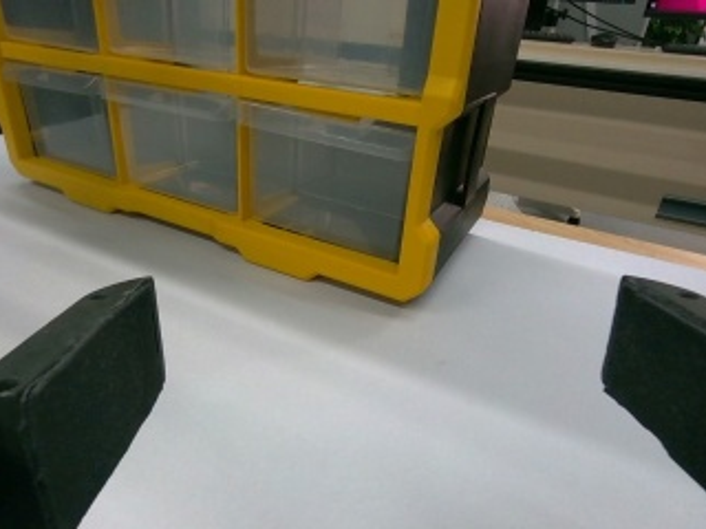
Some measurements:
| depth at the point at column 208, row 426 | 0.20 m |
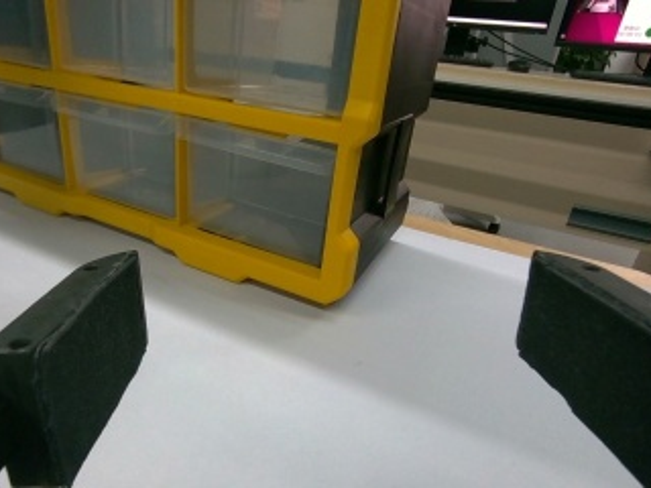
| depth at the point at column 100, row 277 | 0.08 m |
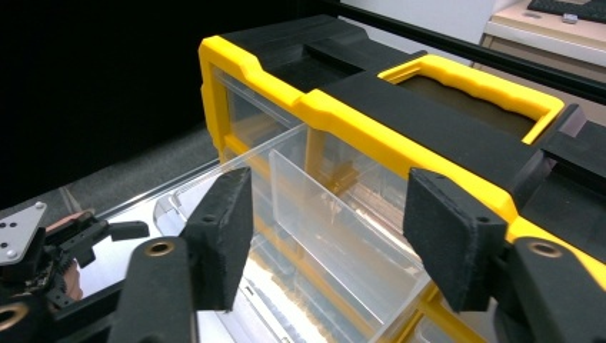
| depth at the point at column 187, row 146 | 1.58 m |
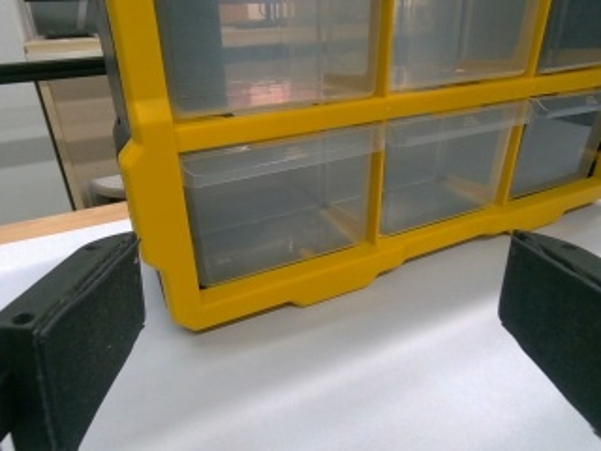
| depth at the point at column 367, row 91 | 0.23 m |
